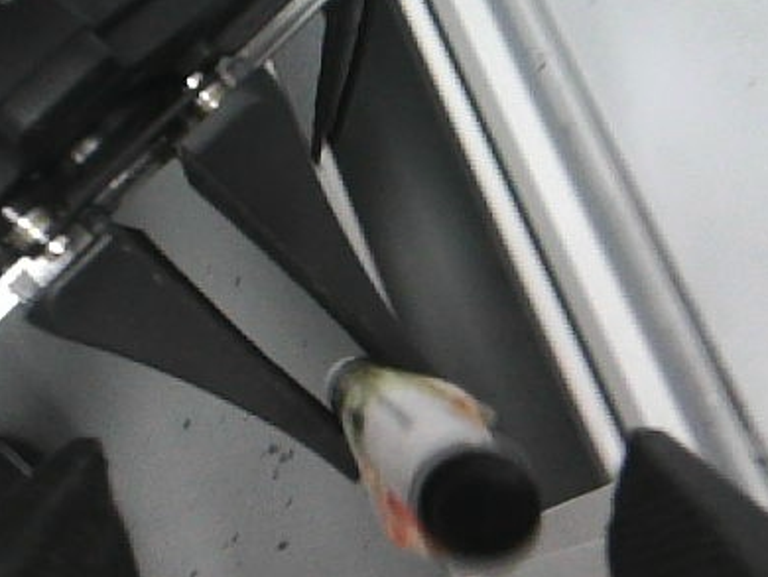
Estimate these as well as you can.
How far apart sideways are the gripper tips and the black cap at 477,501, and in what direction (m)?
0.013 m to the right

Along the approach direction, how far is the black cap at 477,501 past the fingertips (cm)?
1.0 cm

